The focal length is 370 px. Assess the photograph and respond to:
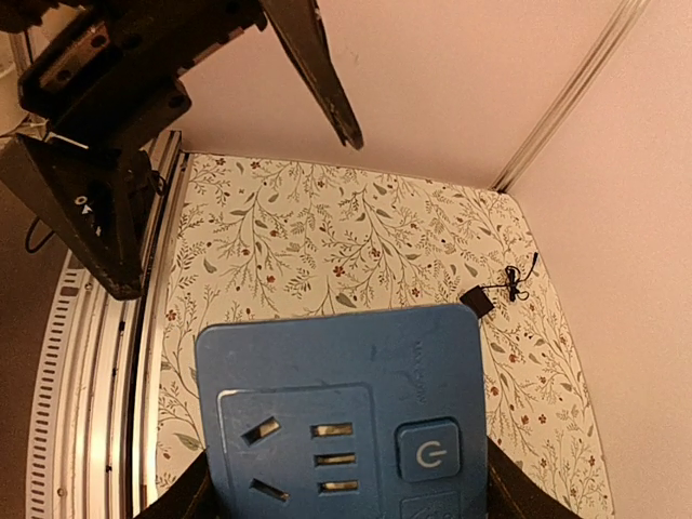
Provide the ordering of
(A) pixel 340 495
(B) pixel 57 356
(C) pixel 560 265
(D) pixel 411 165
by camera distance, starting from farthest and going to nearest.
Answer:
(D) pixel 411 165 > (C) pixel 560 265 > (B) pixel 57 356 > (A) pixel 340 495

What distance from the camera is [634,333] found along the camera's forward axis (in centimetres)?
48.3

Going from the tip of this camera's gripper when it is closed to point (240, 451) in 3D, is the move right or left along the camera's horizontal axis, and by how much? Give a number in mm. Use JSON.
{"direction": "left", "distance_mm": 23}

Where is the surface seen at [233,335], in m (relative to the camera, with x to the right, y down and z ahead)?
(-0.022, 0.015, 0.068)

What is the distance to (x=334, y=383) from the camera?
0.067 meters

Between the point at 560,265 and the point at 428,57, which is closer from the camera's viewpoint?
the point at 428,57

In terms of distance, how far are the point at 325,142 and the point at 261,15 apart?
586 mm

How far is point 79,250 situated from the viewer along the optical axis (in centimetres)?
10.5

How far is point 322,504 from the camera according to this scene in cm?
6.3

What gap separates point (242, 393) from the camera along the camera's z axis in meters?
0.067

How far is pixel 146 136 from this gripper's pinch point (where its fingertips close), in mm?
156

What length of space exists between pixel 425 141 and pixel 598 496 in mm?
765

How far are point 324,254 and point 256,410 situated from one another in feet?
1.650

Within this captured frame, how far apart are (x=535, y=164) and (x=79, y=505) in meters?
0.994

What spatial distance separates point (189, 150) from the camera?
0.672m

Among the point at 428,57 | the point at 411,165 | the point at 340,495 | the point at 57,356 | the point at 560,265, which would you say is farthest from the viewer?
the point at 411,165

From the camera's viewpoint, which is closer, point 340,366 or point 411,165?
point 340,366

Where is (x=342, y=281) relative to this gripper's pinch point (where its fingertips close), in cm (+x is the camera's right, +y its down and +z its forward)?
(-0.9, -1.7, 45.6)

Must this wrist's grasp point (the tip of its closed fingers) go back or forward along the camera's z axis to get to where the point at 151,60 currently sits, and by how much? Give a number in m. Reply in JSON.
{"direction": "forward", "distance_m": 0.028}

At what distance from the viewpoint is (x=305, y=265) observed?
21.54 inches

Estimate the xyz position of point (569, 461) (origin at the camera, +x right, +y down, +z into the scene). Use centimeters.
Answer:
(36.7, 33.8, 47.1)

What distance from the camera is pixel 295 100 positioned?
61.5 centimetres

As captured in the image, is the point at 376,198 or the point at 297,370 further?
the point at 376,198

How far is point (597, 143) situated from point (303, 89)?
560 mm

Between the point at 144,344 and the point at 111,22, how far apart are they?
415mm

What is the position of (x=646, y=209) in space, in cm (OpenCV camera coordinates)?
(49.8, -8.1, 47.3)

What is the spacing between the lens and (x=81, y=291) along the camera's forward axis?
1.366 feet
